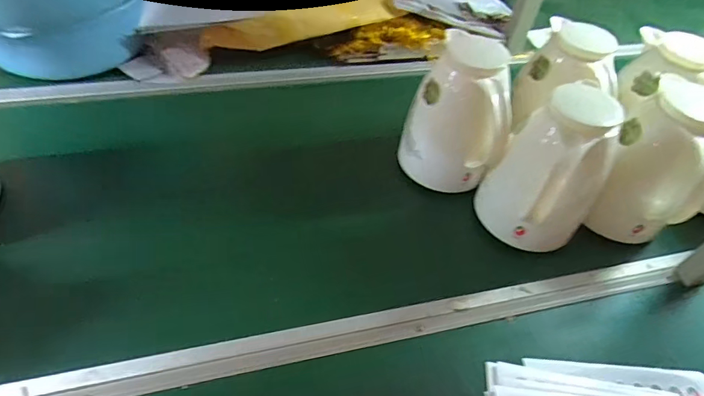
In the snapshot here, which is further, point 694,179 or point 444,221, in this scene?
point 444,221

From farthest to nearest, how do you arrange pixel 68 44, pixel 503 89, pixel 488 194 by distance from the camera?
pixel 68 44, pixel 488 194, pixel 503 89

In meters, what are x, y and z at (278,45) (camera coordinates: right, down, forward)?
(-0.146, -0.305, 0.869)

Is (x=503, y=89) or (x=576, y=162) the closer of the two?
(x=576, y=162)

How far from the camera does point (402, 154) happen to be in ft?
2.334

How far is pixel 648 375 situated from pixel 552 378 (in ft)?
0.437

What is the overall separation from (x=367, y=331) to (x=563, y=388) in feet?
0.771

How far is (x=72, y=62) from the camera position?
78.8cm

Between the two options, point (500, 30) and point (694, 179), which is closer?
point (694, 179)

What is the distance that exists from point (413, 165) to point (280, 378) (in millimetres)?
369

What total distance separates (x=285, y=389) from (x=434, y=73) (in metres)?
0.446

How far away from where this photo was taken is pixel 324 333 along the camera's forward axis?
55.1 cm

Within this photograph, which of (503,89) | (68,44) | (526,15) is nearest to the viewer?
(503,89)

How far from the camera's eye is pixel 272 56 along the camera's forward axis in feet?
2.898

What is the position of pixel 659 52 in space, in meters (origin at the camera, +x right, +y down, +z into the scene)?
(0.465, -0.219, 0.656)

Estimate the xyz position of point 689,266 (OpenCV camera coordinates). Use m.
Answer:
(0.485, 0.098, 0.625)

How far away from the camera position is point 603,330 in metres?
0.596

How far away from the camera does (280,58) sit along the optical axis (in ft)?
2.891

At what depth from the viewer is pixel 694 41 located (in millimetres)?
639

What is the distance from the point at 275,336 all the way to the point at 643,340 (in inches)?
19.62

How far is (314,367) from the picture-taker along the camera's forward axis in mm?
484

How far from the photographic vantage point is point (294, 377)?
476mm

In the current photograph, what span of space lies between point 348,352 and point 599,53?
544mm
